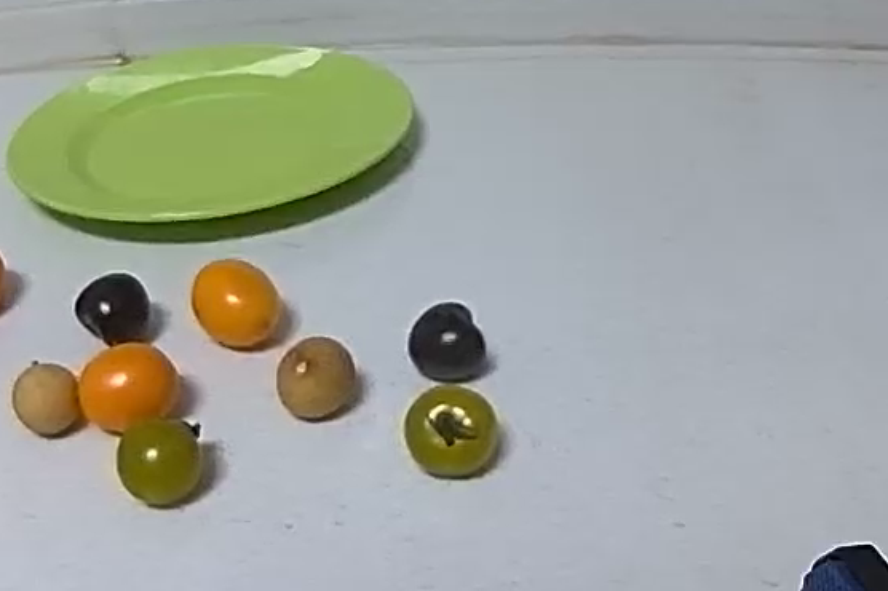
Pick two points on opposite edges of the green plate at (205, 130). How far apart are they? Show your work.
Real size ≈ 21.6 cm
Edges: (9, 167), (408, 98)
Size in the image = √((408 - 9)² + (167 - 98)²) = 405 px
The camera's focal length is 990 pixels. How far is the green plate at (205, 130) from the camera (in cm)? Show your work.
Depth = focal length · real size / size in the image = 990 · 21.6 / 405 = 52.8 cm
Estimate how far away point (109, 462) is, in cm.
32.3
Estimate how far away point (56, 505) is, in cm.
30.5
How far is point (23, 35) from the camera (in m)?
0.651
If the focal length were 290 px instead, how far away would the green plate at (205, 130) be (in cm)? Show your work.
Depth = focal length · real size / size in the image = 290 · 21.6 / 405 = 15.5 cm
